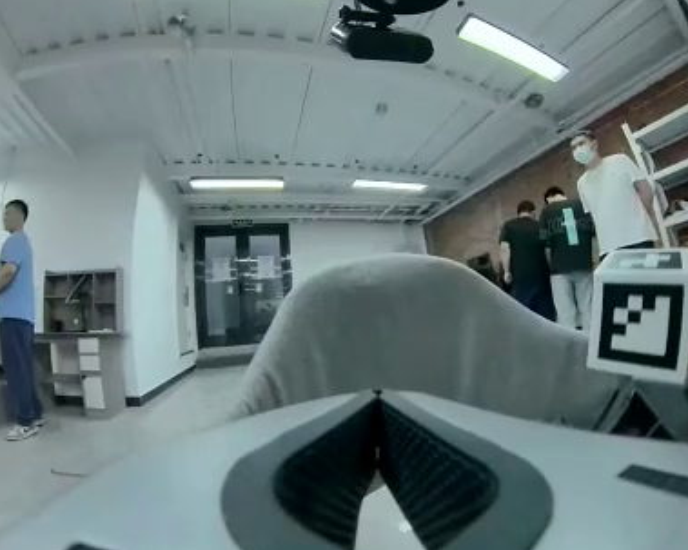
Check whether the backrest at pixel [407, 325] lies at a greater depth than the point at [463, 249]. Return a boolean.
False

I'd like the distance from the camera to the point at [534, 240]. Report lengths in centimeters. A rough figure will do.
200

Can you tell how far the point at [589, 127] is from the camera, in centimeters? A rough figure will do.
228

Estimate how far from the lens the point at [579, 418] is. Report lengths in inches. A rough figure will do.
10

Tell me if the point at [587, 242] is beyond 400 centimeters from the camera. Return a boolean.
False

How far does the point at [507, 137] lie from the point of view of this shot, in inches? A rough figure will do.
127

